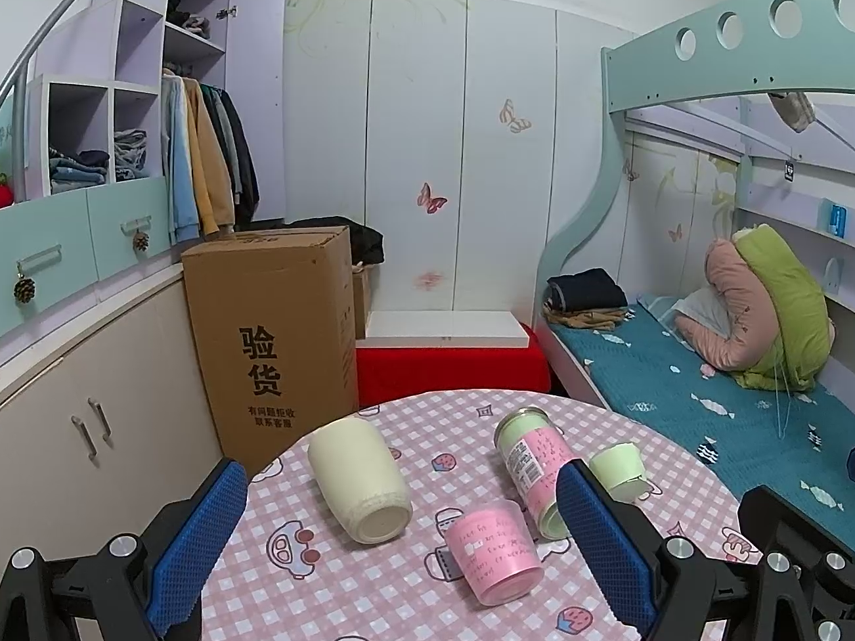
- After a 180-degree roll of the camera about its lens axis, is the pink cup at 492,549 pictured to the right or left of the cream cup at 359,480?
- Left.
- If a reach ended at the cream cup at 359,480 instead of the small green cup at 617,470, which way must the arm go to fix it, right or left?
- Right.
